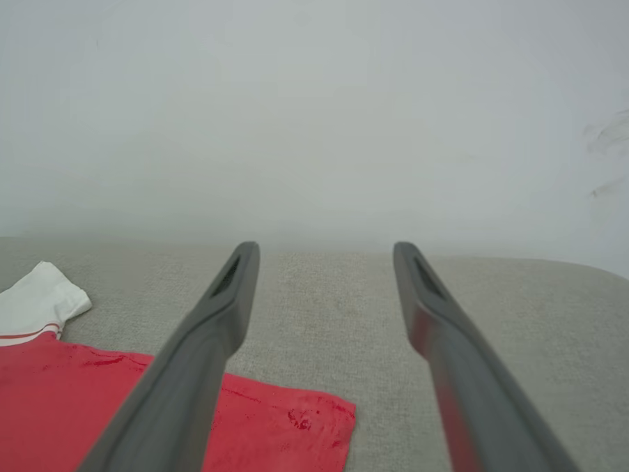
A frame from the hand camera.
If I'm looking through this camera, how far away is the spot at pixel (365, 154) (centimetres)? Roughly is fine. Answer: About 53 cm.
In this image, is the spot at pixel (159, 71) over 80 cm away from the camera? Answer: Nope.
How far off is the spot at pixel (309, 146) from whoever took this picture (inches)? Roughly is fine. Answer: About 21 in.
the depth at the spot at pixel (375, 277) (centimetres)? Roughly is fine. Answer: About 39 cm.
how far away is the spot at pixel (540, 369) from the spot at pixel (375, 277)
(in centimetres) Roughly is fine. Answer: About 18 cm.
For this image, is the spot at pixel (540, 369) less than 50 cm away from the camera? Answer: Yep.
